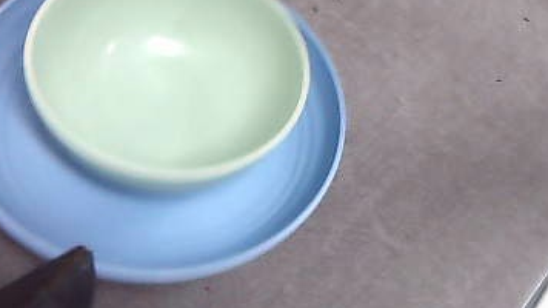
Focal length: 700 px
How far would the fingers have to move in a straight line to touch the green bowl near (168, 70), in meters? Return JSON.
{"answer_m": 0.337}
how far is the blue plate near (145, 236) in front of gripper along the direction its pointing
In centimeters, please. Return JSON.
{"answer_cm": 22.9}
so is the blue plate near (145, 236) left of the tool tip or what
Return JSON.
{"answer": true}
